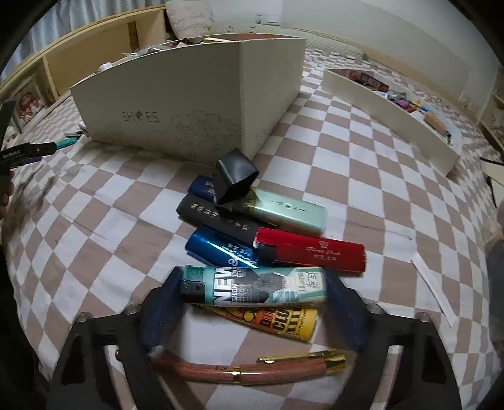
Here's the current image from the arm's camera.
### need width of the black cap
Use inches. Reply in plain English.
The real-world width of the black cap is close to 1.3 in.

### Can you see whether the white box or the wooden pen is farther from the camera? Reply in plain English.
When the white box and the wooden pen are compared by camera distance, the farther is the white box.

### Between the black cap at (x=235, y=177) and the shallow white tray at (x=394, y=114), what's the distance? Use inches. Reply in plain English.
Taking depth into account, the black cap and the shallow white tray are 11.9 in apart.

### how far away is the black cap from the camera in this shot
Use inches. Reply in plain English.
The scene depth at the black cap is 4.5 in.

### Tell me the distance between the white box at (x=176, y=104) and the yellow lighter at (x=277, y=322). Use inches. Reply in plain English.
From the white box to the yellow lighter it is 6.7 in.

